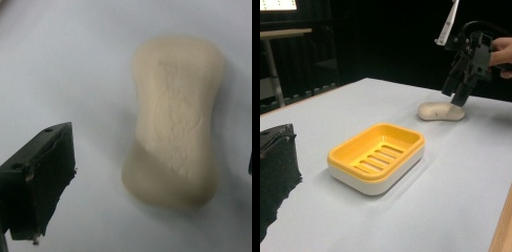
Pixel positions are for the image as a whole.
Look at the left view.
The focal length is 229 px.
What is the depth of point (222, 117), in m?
0.141
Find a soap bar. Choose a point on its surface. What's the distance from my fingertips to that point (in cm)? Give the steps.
Where the fingertips would meet: at (157, 143), depth ≈ 11.2 cm
Soap bar: at (176, 118), depth ≈ 11.5 cm
Forward = object depth - fingertip depth = 11.5 - 11.2 = 0.3 cm
Right of the fingertips ≈ 1.0 cm
Down from the fingertips ≈ -1.3 cm
Total distance = √(forward² + right² + down²) = √(0.3² + 1.0² + (-1.3)²) = 1.7 cm
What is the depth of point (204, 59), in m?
0.118
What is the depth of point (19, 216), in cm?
6.6
